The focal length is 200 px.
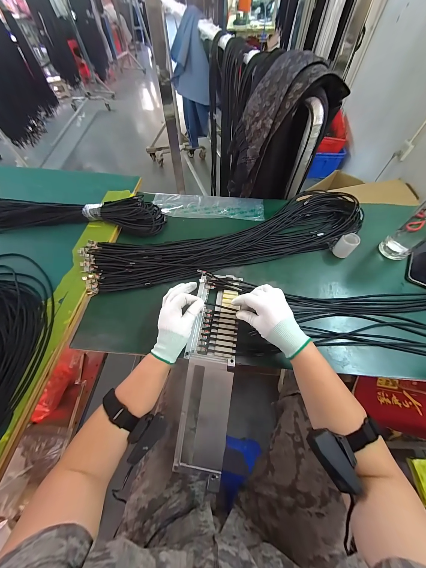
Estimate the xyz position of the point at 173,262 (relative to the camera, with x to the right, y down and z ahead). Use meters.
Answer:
(-0.099, -0.053, 0.501)

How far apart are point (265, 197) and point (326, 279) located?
309mm

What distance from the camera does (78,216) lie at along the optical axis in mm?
610

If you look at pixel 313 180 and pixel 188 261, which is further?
pixel 313 180

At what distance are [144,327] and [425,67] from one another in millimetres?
2038

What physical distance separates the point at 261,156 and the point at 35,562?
28.95 inches

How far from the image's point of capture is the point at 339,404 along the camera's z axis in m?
0.302

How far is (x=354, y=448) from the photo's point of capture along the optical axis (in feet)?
0.910

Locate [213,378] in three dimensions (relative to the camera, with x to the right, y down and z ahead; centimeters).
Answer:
(0.2, 17.9, 38.1)

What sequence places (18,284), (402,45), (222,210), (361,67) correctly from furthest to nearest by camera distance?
(361,67), (402,45), (222,210), (18,284)

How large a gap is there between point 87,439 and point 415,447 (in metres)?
1.299

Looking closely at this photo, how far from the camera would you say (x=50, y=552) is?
0.594ft

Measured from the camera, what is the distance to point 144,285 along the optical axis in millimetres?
481

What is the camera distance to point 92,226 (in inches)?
21.86

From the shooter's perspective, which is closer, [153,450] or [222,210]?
[153,450]

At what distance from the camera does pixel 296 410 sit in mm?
378

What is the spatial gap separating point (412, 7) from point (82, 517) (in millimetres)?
2514

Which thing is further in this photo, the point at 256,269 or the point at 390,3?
the point at 390,3

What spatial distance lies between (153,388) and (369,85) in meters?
2.441

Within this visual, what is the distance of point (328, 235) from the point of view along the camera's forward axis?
1.700 feet

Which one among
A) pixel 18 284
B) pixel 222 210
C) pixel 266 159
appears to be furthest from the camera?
pixel 222 210

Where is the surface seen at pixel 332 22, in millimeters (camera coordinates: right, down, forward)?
(387, -847, 653)

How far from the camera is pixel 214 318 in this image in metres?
0.436
